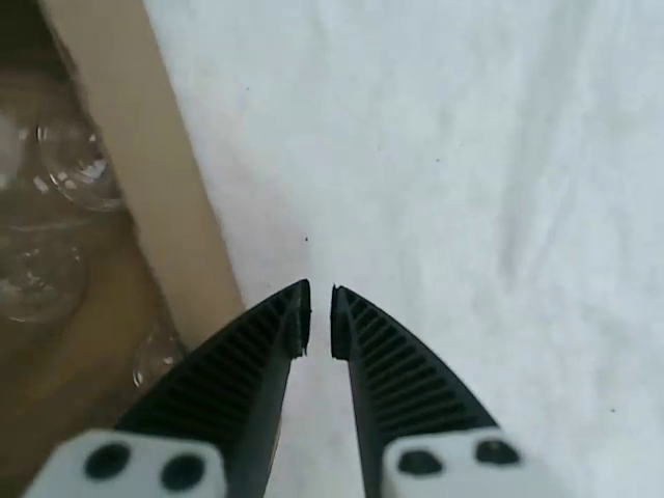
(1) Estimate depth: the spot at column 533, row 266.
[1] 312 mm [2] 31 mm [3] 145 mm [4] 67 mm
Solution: 3
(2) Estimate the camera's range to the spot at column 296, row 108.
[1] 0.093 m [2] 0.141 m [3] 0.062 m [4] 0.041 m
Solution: 2
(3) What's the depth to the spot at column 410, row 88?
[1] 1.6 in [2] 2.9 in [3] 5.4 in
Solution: 3
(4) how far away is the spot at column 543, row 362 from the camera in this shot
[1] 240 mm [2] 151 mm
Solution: 2
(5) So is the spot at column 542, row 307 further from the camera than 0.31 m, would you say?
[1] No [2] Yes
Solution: 1
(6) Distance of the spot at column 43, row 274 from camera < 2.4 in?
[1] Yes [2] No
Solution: 2
